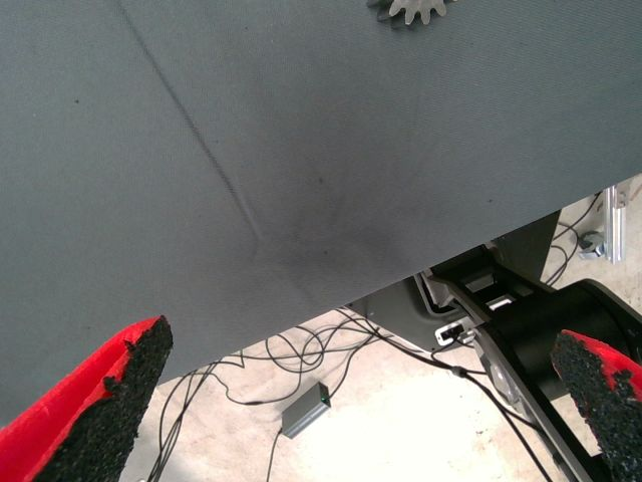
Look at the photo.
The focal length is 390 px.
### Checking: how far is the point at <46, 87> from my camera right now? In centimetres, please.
18.1 centimetres.

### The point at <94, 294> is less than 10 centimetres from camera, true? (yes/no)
No.

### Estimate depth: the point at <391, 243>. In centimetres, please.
23.8 centimetres.

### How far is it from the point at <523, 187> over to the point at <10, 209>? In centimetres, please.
28.7 centimetres.

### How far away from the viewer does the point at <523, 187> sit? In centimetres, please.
23.5 centimetres.

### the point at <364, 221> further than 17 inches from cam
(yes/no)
No.

